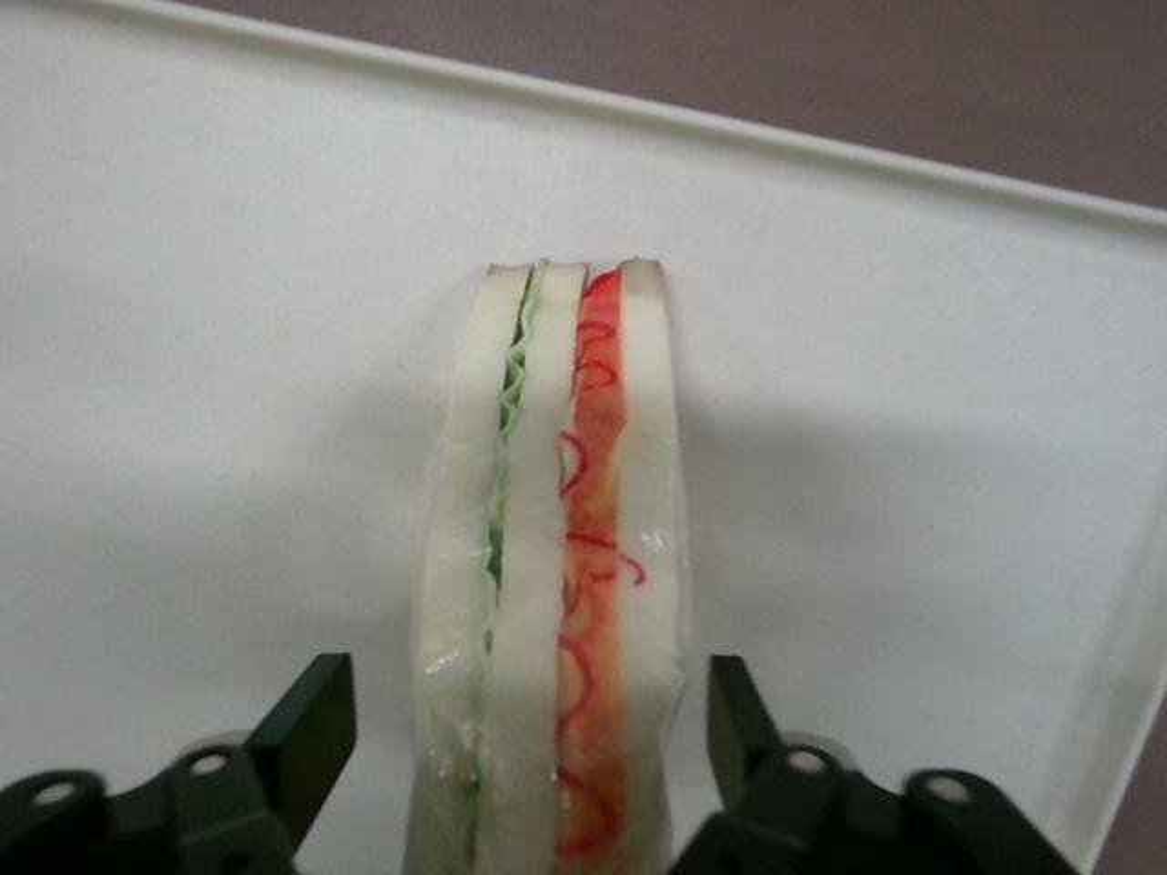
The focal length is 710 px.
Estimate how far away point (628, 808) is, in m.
0.118
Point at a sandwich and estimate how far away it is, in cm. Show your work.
Location: (547, 547)
Endpoints: (423, 562), (689, 573)
Size in the image = √((689 - 423)² + (573 - 562)²) = 266 px
Real size ≈ 5.1 cm
Distance from the camera = focal length · real size / size in the image = 710 · 5.1 / 266 = 13.6 cm
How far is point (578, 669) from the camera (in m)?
0.125
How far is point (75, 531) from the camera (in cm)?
20.4
